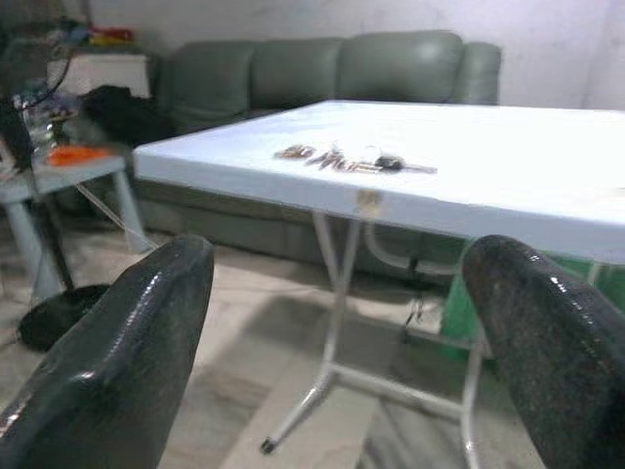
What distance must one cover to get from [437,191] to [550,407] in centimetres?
40.2

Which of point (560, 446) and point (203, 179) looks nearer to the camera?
point (560, 446)

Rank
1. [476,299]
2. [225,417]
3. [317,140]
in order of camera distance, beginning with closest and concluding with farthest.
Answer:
[476,299]
[317,140]
[225,417]

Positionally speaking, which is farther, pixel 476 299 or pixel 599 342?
pixel 476 299

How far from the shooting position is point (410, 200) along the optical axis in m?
0.455

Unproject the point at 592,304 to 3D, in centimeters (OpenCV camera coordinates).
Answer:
(4.7, 1.2, 6.6)

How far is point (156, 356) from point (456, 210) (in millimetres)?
418

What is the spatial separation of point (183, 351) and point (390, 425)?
3.387 ft

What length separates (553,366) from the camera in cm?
6.8

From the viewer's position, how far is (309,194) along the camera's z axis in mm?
504

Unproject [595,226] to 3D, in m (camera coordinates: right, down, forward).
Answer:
(0.278, -0.004, 0.387)

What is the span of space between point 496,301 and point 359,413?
3.390ft

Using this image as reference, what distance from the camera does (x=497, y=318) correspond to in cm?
8.7

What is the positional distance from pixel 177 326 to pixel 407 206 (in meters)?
0.410

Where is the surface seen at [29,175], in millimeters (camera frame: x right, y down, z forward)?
(-857, -166, 1206)

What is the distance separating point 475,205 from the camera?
1.406 feet

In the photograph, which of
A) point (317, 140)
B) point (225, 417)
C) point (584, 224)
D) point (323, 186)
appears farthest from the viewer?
point (225, 417)

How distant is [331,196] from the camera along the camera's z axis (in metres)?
0.491

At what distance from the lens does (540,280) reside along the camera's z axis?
0.243 ft

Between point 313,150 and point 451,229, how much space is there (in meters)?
0.260

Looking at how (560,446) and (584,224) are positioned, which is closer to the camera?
(560,446)

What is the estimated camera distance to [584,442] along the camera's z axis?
0.062 m

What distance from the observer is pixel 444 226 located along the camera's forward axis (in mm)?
449
